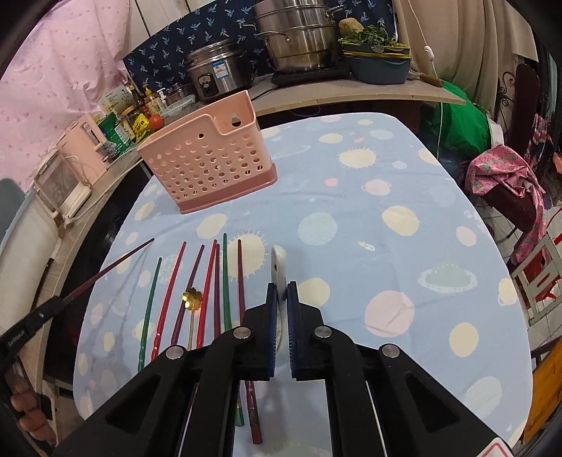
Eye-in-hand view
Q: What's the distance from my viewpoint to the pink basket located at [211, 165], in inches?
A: approximately 11.7in
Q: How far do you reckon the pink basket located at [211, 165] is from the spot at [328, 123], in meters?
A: approximately 0.294m
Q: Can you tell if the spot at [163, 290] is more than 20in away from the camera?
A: no
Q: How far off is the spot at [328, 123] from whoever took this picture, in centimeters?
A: approximately 43.8cm
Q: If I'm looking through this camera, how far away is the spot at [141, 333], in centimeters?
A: approximately 23.0cm
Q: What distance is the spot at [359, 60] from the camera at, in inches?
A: approximately 18.6in
